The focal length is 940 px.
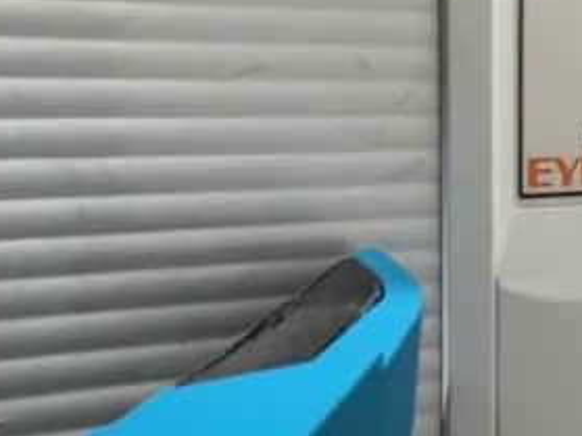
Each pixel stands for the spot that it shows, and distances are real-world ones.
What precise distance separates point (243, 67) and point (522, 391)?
0.071 metres

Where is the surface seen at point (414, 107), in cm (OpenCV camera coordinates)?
(2.0, -1.8, 14.8)

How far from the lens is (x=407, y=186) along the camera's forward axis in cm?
14.9

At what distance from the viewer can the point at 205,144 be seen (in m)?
0.136

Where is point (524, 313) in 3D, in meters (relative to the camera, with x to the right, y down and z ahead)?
(0.039, 0.016, 0.156)

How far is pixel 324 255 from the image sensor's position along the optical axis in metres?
0.145

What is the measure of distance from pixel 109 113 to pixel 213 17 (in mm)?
20

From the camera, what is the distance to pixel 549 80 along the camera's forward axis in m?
0.155

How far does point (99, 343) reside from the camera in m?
0.134

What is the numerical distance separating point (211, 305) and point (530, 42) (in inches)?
2.67

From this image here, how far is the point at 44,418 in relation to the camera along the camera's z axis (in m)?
0.132

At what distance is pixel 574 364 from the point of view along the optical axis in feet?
0.519

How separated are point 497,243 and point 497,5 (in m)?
0.039

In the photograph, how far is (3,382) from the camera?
0.426 ft

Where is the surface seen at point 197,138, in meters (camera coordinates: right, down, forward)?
(-0.013, -0.011, 0.135)

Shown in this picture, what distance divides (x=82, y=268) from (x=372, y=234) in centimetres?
4.5

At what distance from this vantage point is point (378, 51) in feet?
0.475
